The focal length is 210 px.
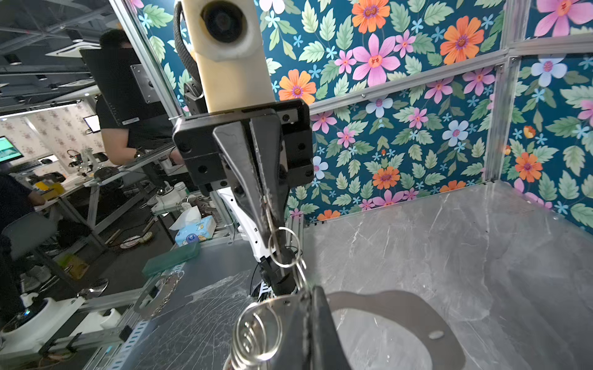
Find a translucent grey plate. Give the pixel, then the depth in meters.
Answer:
(417, 308), 0.463 meters

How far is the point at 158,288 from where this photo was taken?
0.696m

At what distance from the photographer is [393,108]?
27.40 inches

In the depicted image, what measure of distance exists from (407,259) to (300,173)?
1.683ft

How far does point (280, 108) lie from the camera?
0.167 m

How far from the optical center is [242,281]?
0.641 metres

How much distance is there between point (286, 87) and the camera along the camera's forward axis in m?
0.660

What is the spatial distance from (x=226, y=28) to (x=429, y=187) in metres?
0.885

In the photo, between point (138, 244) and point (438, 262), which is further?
point (138, 244)

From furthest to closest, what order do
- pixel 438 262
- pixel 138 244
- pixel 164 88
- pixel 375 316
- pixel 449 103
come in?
pixel 138 244 → pixel 449 103 → pixel 164 88 → pixel 438 262 → pixel 375 316

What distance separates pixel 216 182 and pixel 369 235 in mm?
594

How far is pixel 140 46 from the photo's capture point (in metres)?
0.574

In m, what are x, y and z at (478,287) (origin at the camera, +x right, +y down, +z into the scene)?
(0.373, 0.229, 0.466)

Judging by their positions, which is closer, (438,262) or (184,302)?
(438,262)

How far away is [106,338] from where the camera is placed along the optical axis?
0.582 metres

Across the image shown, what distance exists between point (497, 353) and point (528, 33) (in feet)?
2.415

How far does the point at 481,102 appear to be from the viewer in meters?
0.687

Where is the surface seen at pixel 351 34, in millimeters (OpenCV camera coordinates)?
(116, -391, 603)
